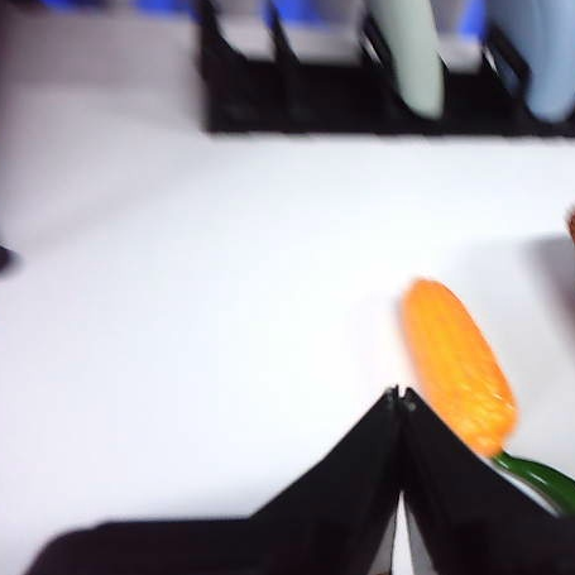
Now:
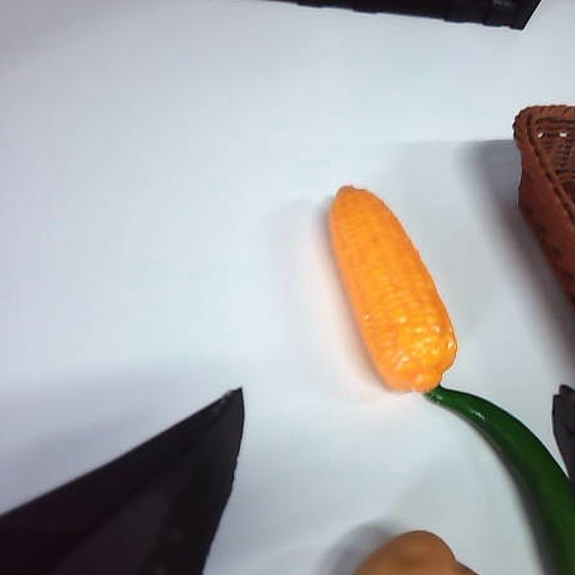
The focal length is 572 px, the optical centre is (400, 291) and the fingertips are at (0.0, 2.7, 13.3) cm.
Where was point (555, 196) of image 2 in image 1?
out of view
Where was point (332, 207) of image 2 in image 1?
[405, 296]
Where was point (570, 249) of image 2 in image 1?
out of view
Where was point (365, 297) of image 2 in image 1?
[433, 370]
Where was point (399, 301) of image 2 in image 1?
[463, 373]
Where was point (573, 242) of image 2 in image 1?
out of view
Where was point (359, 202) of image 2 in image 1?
[428, 290]
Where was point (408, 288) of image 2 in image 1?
[471, 361]
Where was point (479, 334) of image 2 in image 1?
[544, 405]
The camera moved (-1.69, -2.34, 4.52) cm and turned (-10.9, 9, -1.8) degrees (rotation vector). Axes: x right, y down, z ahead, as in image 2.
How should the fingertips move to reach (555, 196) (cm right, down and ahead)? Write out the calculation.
Match in image 1: out of view, so can't triangulate
Depth ≈ 36.2 cm
Right of the camera = (x − centre x) × depth / focal length = (555 − 400) × 36.2 / 572 = 9.8 cm
Down from the camera = (y − centre y) × depth / focal length = (196 − 291) × 36.2 / 572 = -6.0 cm
Offset = (right, down, depth) − fingertips = (9.8, -6.0, 36.2) − (0.0, 2.7, 13.3) = (9.8, -8.7, 22.9) cm
Would the fingertips close on that exact spot? no
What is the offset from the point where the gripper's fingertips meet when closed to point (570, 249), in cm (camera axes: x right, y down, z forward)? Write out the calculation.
Match in image 1: out of view, so can't triangulate
Depth ≈ 36.5 cm
Right of the camera = (x − centre x) × depth / focal length = (570 − 400) × 36.5 / 572 = 10.8 cm
Down from the camera = (y − centre y) × depth / focal length = (249 − 291) × 36.5 / 572 = -2.7 cm
Offset = (right, down, depth) − fingertips = (10.8, -2.7, 36.5) − (0.0, 2.7, 13.3) = (10.8, -5.4, 23.2) cm
Would the fingertips close on that exact spot? no
